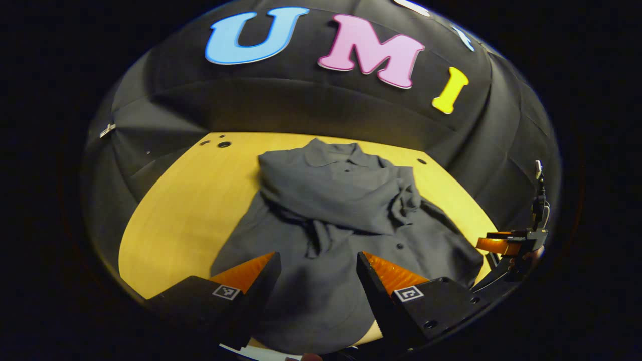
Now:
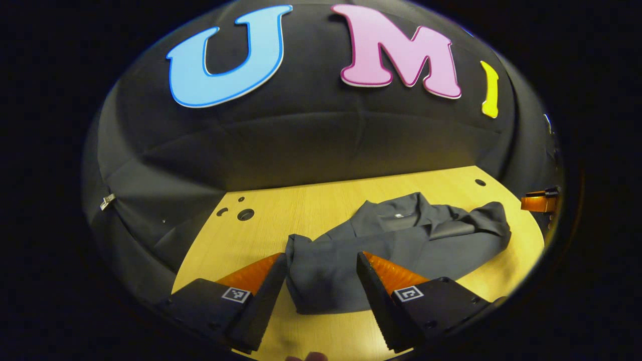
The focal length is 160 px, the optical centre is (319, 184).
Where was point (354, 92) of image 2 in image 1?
[324, 71]
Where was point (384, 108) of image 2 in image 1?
[344, 85]
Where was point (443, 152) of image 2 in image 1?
[389, 128]
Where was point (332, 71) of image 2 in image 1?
[314, 57]
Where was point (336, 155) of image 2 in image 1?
[302, 112]
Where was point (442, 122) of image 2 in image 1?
[391, 104]
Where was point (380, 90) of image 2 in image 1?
[343, 73]
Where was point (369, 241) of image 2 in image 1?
[311, 166]
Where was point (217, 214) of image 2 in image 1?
[201, 145]
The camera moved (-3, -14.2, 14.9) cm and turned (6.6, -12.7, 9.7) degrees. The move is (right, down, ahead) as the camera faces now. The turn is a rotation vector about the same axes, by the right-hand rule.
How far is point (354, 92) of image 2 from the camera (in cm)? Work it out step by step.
Same point in image 1: (324, 71)
Lens distortion: too large to triangulate
Depth by eye ≈ 28.6 cm
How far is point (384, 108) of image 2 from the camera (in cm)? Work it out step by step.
Same point in image 1: (344, 85)
Lens distortion: too large to triangulate
Depth by eye ≈ 31.4 cm
